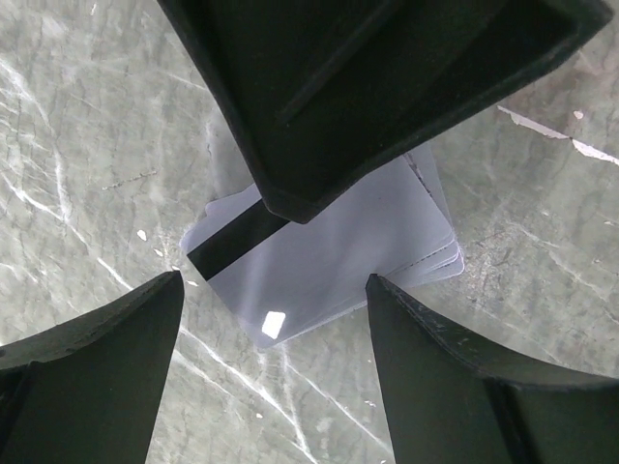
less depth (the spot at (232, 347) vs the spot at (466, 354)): The spot at (466, 354).
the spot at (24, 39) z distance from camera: 160mm.
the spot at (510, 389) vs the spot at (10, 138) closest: The spot at (510, 389).
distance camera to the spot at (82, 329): 88mm.
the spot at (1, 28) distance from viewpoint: 160mm.
